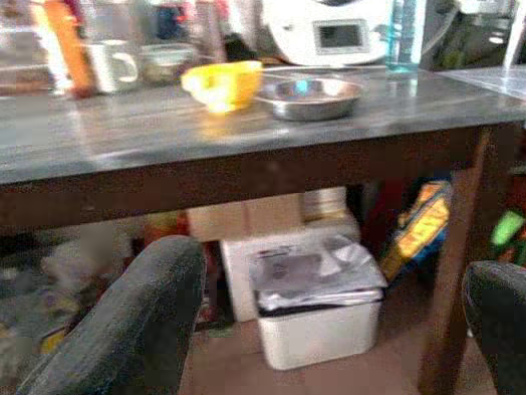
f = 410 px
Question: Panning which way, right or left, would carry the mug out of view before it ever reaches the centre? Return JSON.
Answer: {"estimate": "right"}

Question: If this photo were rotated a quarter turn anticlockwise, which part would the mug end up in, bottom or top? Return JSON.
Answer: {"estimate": "bottom"}

